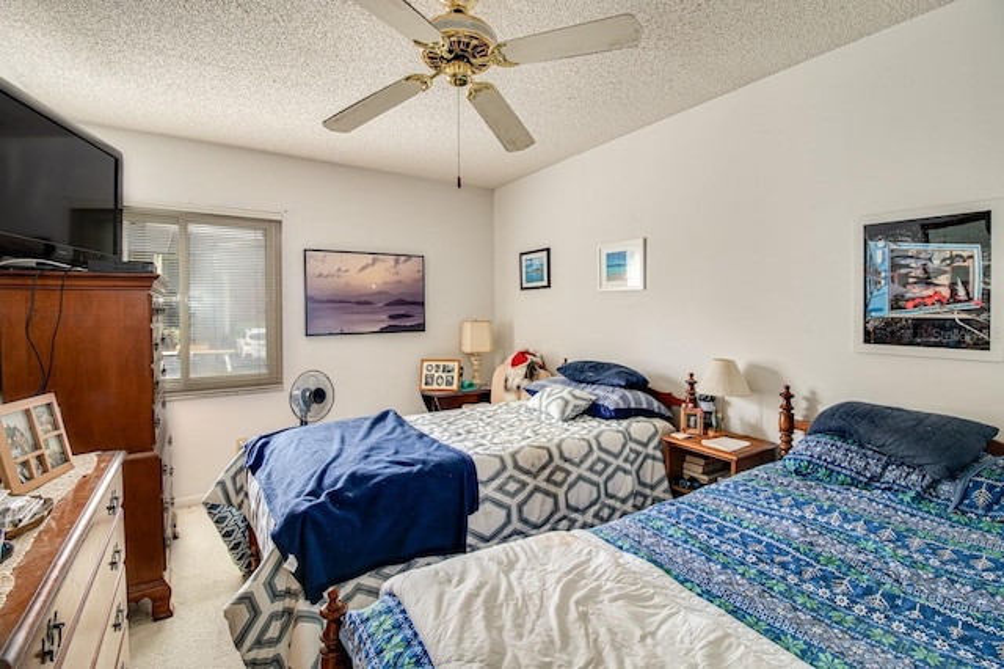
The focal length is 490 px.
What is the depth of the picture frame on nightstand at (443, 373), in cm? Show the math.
Endpoints: (419, 376), (461, 376)
Physical size ≈ 38.2 cm
Apparent size = 461 − 419 = 42 px
Depth = focal length × physical size ÷ apparent size = 490 × 38.2 ÷ 42 = 445.7 cm
